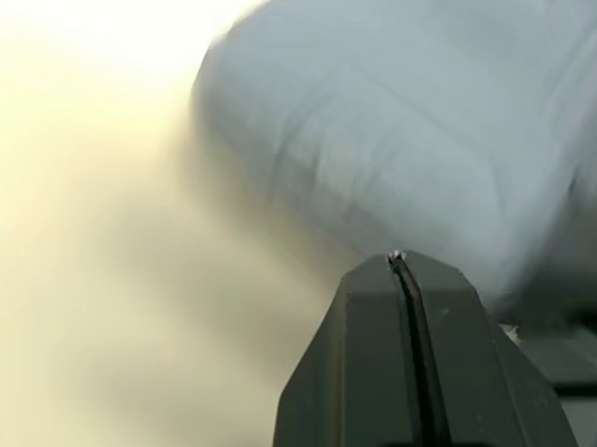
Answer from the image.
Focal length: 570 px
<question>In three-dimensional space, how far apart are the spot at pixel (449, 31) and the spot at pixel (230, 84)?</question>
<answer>0.069 meters.</answer>
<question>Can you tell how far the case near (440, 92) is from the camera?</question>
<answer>0.152 meters.</answer>
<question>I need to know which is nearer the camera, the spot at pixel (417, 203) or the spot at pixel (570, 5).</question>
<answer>The spot at pixel (417, 203).</answer>
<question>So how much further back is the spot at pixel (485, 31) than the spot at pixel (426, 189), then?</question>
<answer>0.037 meters.</answer>
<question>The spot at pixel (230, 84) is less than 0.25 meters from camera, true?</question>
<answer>Yes.</answer>
